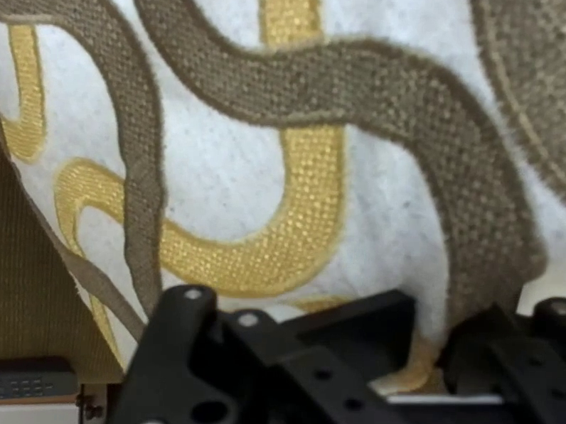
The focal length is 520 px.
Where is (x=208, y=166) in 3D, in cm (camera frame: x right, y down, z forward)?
(-2.0, -1.2, 14.3)

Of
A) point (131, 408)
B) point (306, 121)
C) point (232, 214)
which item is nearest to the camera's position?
point (131, 408)

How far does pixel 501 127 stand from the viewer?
10.1 centimetres

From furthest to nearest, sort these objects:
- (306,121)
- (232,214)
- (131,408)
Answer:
(232,214), (306,121), (131,408)

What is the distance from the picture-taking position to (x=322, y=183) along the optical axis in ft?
0.41

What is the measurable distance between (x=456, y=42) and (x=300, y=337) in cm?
7.0

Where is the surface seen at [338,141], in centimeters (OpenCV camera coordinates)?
(1.3, -1.6, 12.0)

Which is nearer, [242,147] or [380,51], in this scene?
[380,51]

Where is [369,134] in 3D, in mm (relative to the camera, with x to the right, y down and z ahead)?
(19, -17, 116)

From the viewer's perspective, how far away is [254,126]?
13.0 centimetres

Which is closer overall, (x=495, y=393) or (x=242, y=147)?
(x=495, y=393)

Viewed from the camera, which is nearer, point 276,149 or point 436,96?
point 436,96

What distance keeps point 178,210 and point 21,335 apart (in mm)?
399

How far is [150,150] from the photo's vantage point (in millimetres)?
155

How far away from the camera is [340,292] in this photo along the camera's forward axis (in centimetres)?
13.8

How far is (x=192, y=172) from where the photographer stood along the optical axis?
0.15 metres

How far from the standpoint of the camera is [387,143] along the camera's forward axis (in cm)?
11.4

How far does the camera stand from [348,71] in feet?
0.38

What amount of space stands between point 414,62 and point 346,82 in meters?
0.02

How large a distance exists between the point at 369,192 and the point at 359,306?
0.03 m

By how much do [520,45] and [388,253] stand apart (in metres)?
0.05

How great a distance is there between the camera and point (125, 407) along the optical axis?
0.09 metres
